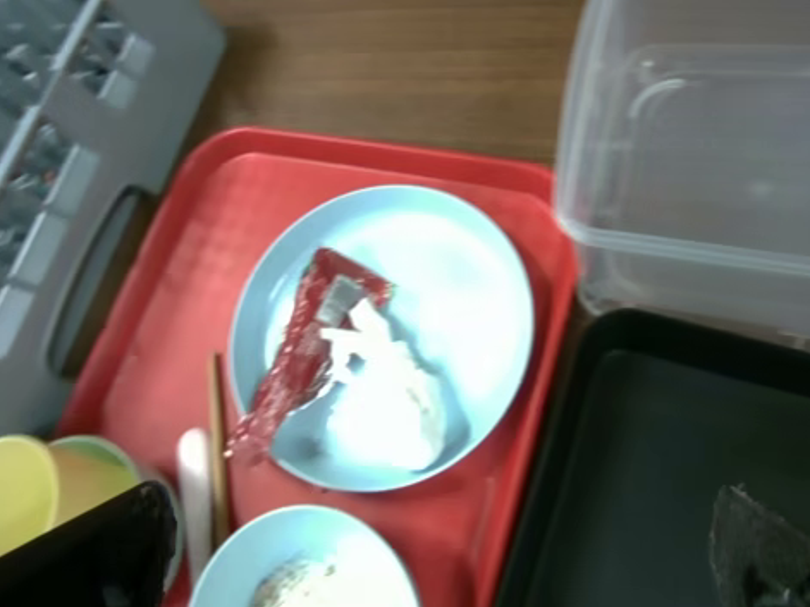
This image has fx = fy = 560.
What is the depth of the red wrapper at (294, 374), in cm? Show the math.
Physical span ≈ 12.5 cm
Opposite edges: (248, 453), (359, 265)
Span in pixels = sqrt((359 - 248)^2 + (453 - 265)^2) = 218 px
Distance from the camera = focal length * physical span / span in pixels = 560 * 12.5 / 218 = 32.1 cm
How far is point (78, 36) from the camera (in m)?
0.360
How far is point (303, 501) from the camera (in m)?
0.320
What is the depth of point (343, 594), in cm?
29.2
